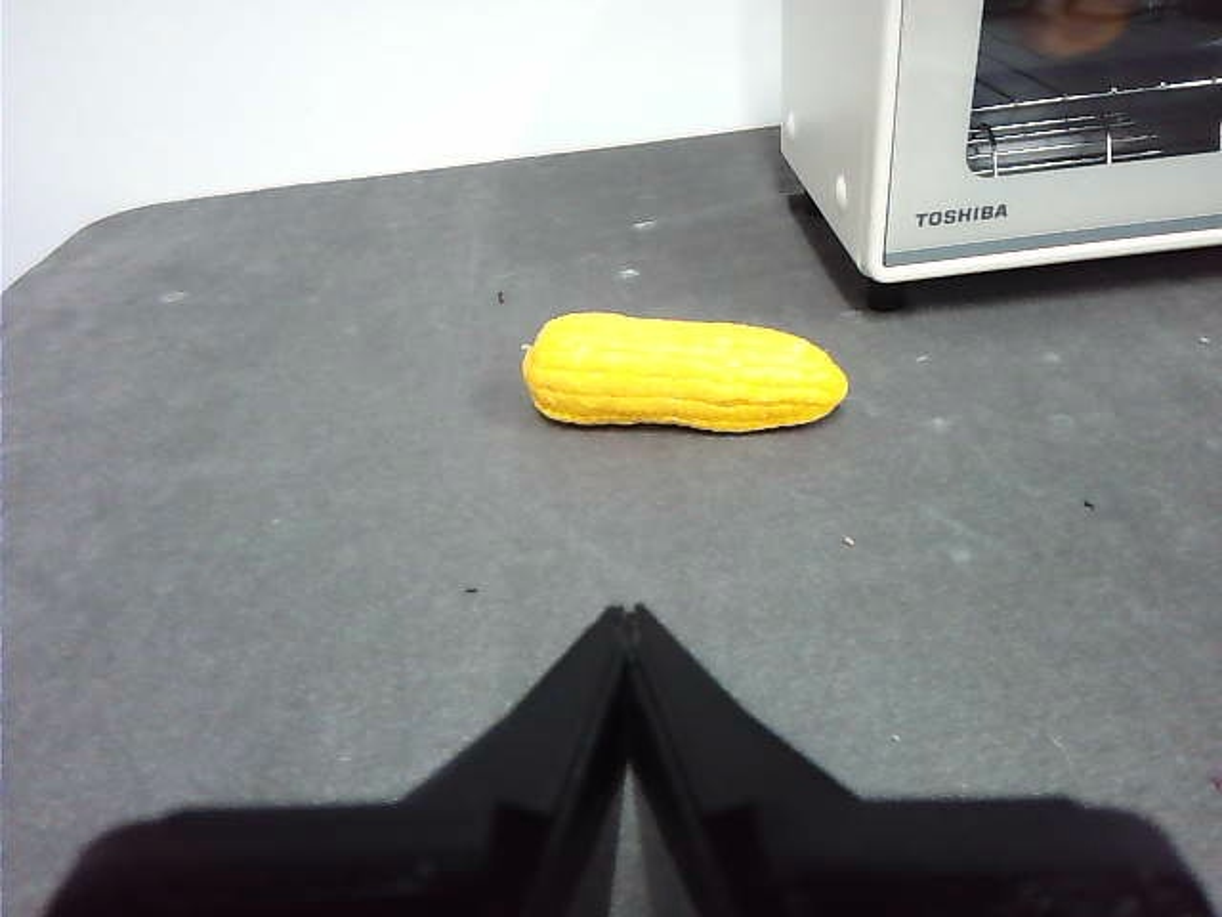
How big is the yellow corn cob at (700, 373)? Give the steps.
Real span ≈ 13.5 cm
Endpoints: (523, 364), (846, 382)
Span in pixels = √((846 − 523)² + (382 − 364)²) = 324 px
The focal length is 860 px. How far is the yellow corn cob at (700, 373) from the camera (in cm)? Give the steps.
Distance from the camera = focal length × real span ÷ span in pixels = 860 × 13.5 ÷ 324 = 35.8 cm
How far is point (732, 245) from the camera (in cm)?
53.1
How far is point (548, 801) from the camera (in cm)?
7.8
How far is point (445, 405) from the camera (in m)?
0.410
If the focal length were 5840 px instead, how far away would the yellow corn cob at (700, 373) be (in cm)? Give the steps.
Distance from the camera = focal length × real span ÷ span in pixels = 5840 × 13.5 ÷ 324 = 243.3 cm
